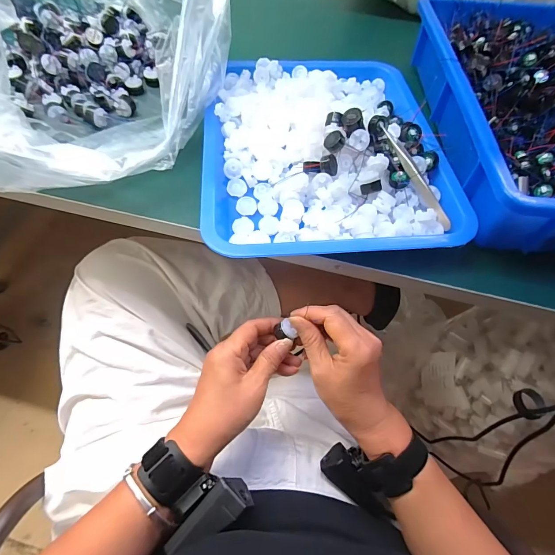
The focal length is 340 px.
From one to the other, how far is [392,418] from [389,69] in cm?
44.3

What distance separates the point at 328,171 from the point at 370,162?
4.5 cm

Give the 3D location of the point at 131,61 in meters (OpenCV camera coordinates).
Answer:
(-0.197, -0.292, 0.476)

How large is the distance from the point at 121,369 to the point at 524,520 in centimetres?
103.1

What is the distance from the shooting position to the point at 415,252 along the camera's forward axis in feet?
1.088

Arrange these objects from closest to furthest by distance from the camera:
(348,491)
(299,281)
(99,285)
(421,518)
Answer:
1. (421,518)
2. (348,491)
3. (99,285)
4. (299,281)

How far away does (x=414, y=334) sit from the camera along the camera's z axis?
25.29 inches

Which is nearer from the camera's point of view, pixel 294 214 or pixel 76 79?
pixel 294 214

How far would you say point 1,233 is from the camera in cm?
112.9

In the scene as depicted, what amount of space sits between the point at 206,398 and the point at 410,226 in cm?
24.7

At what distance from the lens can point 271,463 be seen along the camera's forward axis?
0.339 meters

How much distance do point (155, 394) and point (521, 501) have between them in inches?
38.69

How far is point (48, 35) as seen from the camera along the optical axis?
0.488 metres

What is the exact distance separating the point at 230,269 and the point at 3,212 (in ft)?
3.451

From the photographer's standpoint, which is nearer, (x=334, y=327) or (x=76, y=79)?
(x=334, y=327)

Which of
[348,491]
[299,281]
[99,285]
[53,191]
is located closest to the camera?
[348,491]

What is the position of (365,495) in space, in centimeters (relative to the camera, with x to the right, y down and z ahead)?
(8.8, 21.6, 32.1)

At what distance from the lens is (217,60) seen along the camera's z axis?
394 millimetres

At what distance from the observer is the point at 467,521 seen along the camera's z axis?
0.926 ft

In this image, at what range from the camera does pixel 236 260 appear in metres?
0.507

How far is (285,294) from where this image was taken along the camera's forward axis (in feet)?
1.729

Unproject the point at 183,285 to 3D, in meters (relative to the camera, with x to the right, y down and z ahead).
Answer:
(-0.130, 0.012, 0.468)

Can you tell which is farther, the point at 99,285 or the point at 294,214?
the point at 99,285
